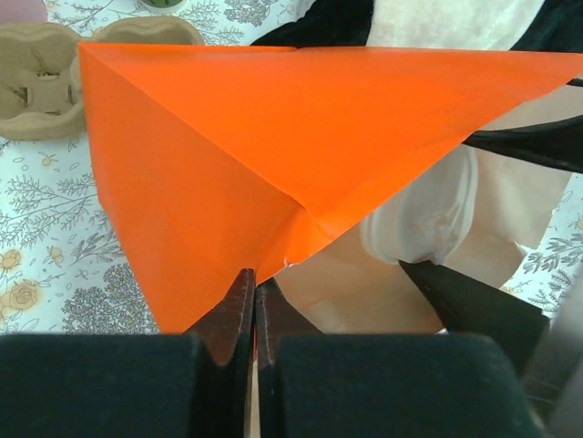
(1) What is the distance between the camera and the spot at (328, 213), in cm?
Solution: 12.4
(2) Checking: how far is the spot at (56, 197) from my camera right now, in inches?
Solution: 15.4
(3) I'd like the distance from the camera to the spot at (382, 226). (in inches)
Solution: 8.4
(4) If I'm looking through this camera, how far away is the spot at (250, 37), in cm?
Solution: 45.9
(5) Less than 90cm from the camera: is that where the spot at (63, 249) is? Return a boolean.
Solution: true
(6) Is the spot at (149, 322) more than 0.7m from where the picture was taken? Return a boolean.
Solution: false
